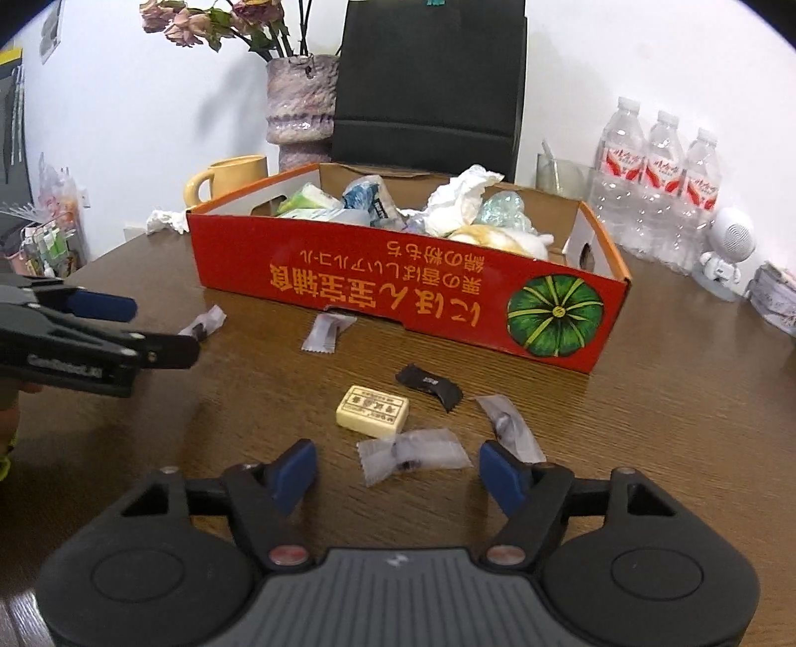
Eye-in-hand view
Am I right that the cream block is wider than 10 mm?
yes

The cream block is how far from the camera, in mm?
178 mm

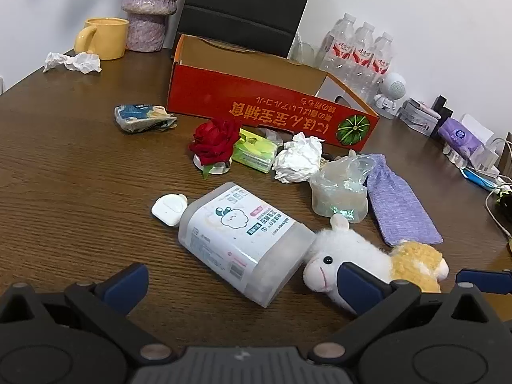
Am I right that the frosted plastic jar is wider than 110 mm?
no

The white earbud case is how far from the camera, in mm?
234 mm

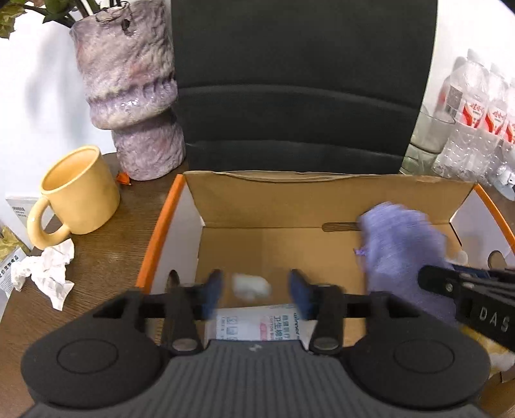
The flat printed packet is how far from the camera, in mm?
138 mm

